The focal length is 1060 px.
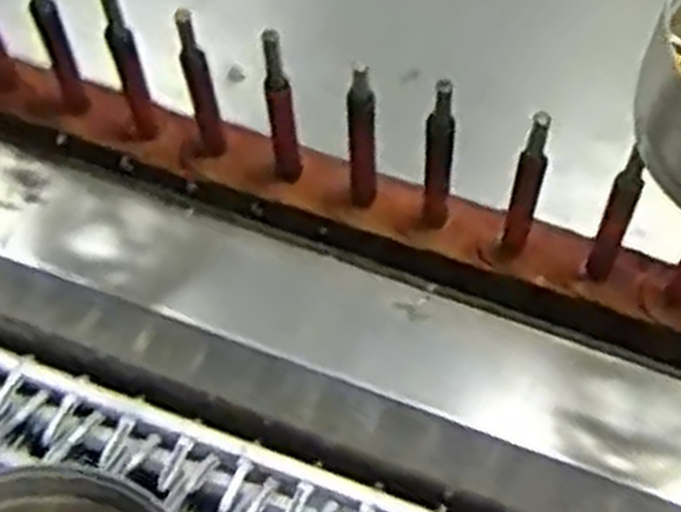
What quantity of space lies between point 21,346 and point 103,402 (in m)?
0.08

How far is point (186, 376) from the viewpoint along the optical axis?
828mm

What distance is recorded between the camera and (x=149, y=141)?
75.2cm

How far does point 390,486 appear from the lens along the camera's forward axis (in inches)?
29.37

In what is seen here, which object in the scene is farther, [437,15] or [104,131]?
[437,15]

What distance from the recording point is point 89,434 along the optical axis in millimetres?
776

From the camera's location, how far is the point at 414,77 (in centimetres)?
132.9

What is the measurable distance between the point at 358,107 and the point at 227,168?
0.444ft

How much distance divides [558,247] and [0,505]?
1.242ft

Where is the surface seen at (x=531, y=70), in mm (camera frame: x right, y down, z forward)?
(231, -222, 1283)

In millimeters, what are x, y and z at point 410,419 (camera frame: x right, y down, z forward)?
(51, 120, 767)

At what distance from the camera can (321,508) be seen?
2.415ft

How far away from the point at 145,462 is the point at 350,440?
5.80 inches

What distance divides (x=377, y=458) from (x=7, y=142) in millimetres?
352

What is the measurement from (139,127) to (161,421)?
8.29 inches

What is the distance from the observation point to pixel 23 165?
0.78 meters

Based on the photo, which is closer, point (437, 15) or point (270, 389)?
point (270, 389)

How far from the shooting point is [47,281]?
81.6 centimetres

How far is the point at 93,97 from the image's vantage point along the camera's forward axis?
748 mm

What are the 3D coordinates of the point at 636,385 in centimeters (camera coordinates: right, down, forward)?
(23.9, 10.5, 83.9)
